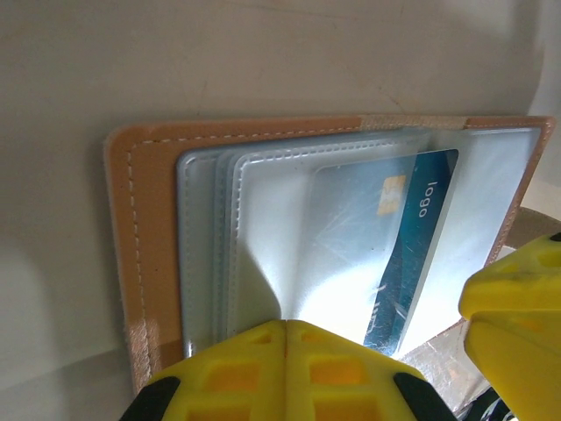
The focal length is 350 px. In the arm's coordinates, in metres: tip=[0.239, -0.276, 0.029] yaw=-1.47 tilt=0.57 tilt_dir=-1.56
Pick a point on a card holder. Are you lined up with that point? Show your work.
Card holder: pixel (140, 263)
Spot straight below the gripper: (265, 312)
Offset right in the image ~ -0.030 m
Offset up in the image ~ 0.033 m
Image right, in the arm's axes = (cos(yaw), sin(yaw)) = (cos(-1.47), sin(-1.47)) = (0.101, -0.995)
Image up, in the arm's axes = (-sin(yaw), cos(yaw)) = (0.995, 0.101)
Move = offset right * image right + offset up * image up = -0.030 * (0.101, -0.995) + 0.033 * (0.995, 0.101) = (0.030, 0.033) m
Target = tip + move = (0.239, -0.276) + (0.030, 0.033) = (0.269, -0.243) m
Distance to move = sqrt(0.030**2 + 0.033**2) = 0.045 m
Lined up (within 0.02 m)? 0.045 >= 0.02, so no
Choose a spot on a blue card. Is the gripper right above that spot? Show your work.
Blue card: pixel (421, 237)
Spot straight below the gripper: (265, 312)
Offset right in the image ~ 0.055 m
Offset up in the image ~ 0.011 m
Image right, in the arm's axes = (cos(yaw), sin(yaw)) = (cos(-1.47), sin(-1.47)) = (0.101, -0.995)
Image up, in the arm's axes = (-sin(yaw), cos(yaw)) = (0.995, 0.101)
Move = offset right * image right + offset up * image up = 0.055 * (0.101, -0.995) + 0.011 * (0.995, 0.101) = (0.017, -0.054) m
Target = tip + move = (0.239, -0.276) + (0.017, -0.054) = (0.256, -0.330) m
Distance to move = sqrt(0.017**2 + (-0.054)**2) = 0.057 m
Lined up (within 0.02 m)? 0.057 >= 0.02, so no
